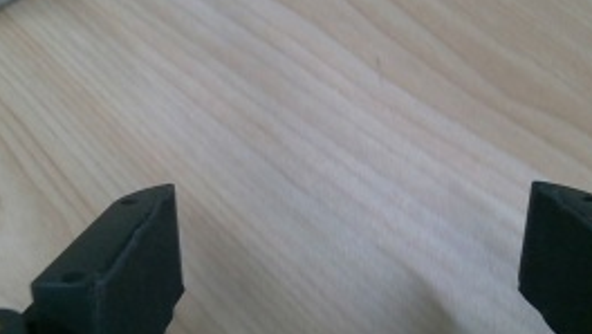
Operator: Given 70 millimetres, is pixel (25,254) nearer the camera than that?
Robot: No.
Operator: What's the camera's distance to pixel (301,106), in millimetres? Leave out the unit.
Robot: 137
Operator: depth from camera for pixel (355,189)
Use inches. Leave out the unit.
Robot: 5.0
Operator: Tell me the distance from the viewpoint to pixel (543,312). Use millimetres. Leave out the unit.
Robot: 87
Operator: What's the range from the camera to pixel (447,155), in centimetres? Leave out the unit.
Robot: 13.5
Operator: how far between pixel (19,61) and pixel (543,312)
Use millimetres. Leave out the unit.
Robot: 139
